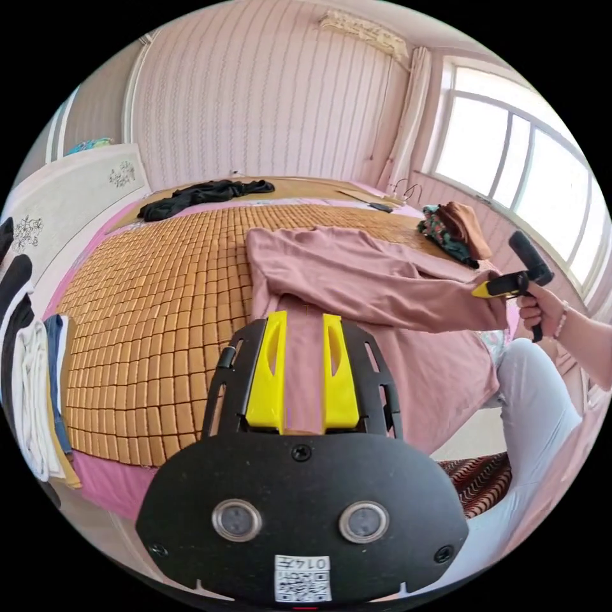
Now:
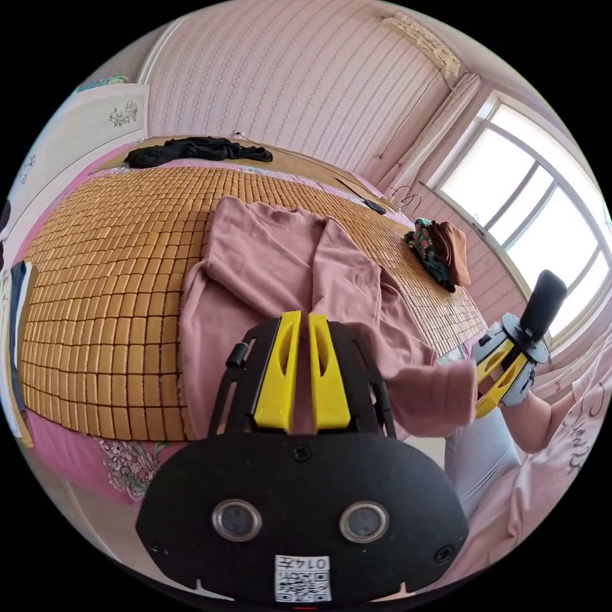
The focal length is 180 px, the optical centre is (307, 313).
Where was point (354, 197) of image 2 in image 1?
[359, 204]
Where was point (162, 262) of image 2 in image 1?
[206, 298]
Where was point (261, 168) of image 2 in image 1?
[267, 199]
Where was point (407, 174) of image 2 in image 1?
[401, 167]
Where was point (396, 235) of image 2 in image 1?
[409, 228]
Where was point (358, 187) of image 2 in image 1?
[360, 193]
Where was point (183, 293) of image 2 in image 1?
[233, 320]
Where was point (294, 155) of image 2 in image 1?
[292, 179]
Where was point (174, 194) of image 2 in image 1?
[198, 238]
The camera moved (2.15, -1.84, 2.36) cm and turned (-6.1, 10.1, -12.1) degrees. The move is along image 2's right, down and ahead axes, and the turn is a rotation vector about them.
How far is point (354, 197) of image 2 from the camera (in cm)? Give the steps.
Same point in image 1: (359, 204)
Lens distortion: too large to triangulate
Estimated depth ≈ 92.3 cm
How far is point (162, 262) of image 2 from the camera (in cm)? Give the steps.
Same point in image 1: (206, 298)
Lens distortion: too large to triangulate
Estimated depth ≈ 24.8 cm
